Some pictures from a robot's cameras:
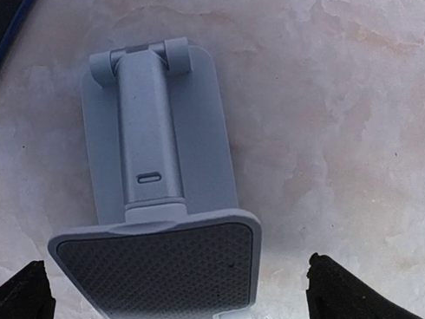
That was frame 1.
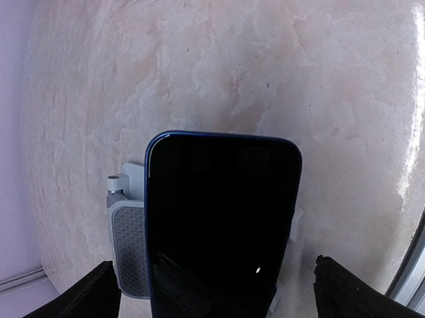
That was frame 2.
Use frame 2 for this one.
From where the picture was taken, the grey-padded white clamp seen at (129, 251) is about 11.1 cm away.
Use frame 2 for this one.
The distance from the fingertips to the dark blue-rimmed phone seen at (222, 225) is 2.3 cm.
